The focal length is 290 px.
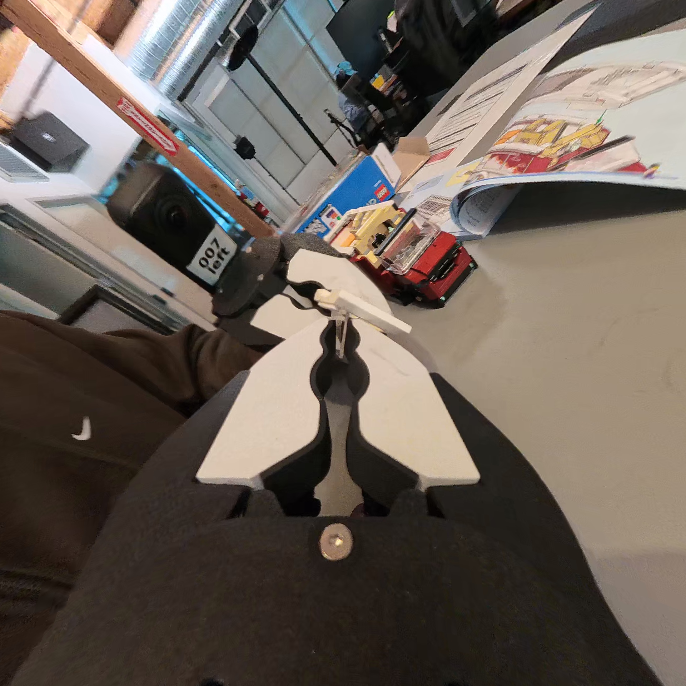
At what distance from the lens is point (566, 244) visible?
0.184 metres

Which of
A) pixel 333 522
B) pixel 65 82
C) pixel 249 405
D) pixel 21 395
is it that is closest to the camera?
pixel 333 522

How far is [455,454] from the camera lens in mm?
69

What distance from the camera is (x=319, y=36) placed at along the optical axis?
4.749m

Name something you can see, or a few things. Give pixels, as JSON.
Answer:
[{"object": "attached clear panel", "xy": [341, 339]}]

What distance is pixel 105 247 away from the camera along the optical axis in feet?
10.259

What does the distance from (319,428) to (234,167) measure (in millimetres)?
6023

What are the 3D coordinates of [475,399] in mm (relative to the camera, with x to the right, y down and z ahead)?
(76, 33, 166)

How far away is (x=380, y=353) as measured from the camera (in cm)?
10.4

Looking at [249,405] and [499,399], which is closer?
[249,405]

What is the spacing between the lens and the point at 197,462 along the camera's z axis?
0.220 ft

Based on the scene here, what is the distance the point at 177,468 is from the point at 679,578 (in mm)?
146

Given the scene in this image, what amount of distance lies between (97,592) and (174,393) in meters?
0.354

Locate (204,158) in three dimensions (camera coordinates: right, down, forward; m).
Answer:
(-2.181, -2.909, 4.546)

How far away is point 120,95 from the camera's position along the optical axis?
2.204 metres

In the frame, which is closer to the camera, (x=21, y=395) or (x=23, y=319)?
(x=21, y=395)

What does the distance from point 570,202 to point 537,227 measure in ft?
0.079

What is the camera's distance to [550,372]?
146 mm
